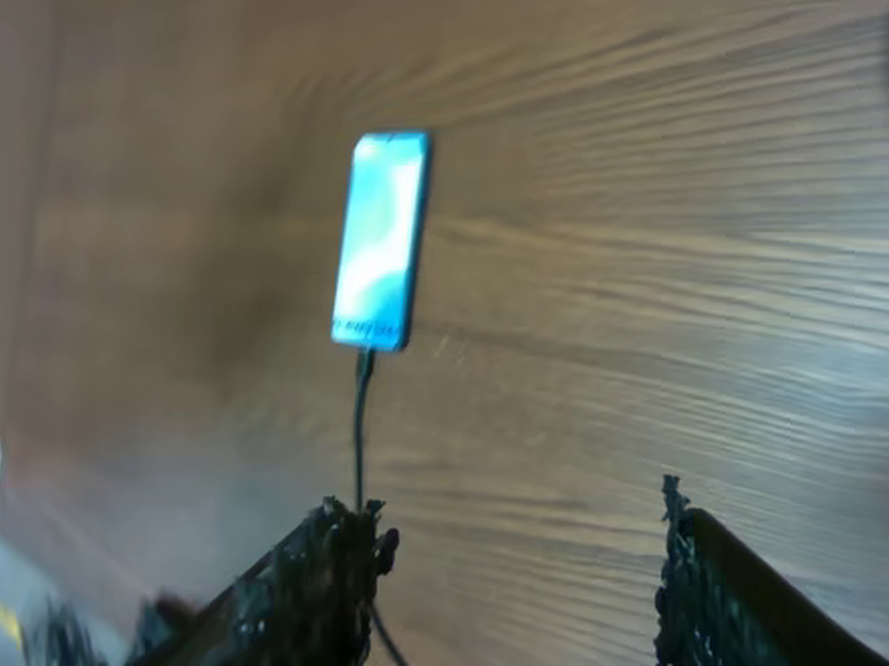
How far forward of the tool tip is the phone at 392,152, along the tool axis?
about 41.5 cm
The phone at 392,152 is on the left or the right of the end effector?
left
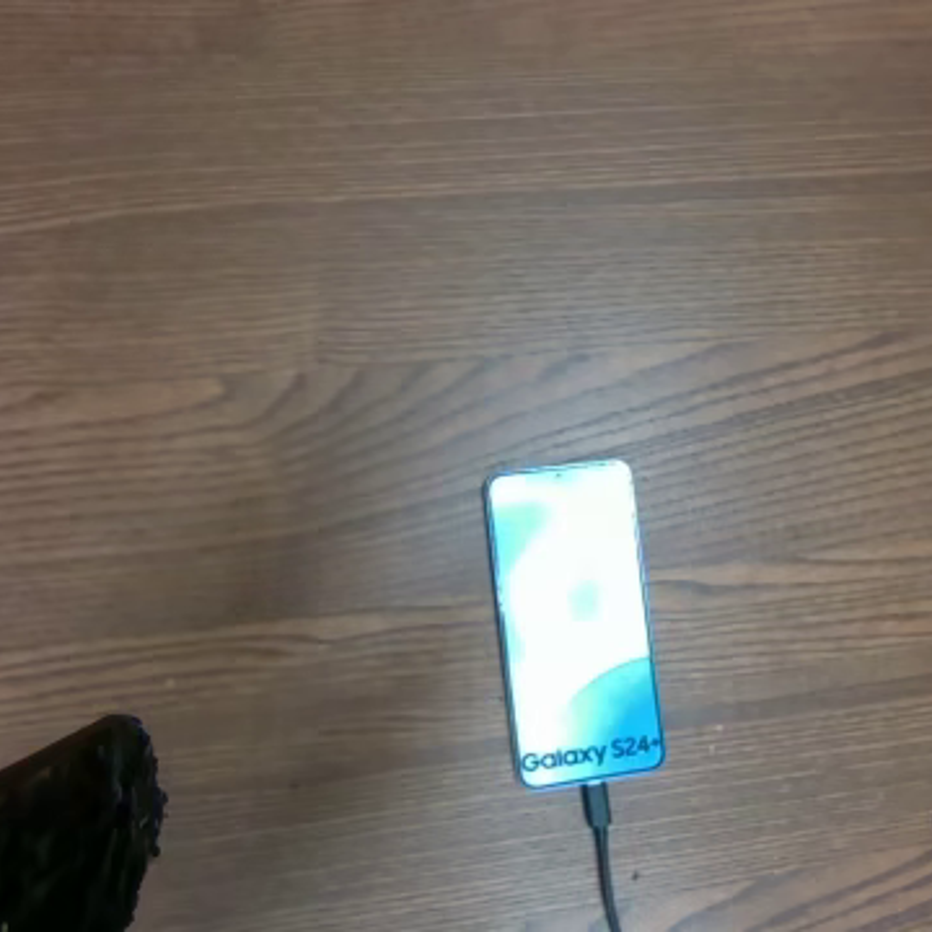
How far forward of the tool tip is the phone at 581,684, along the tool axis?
about 26.0 cm
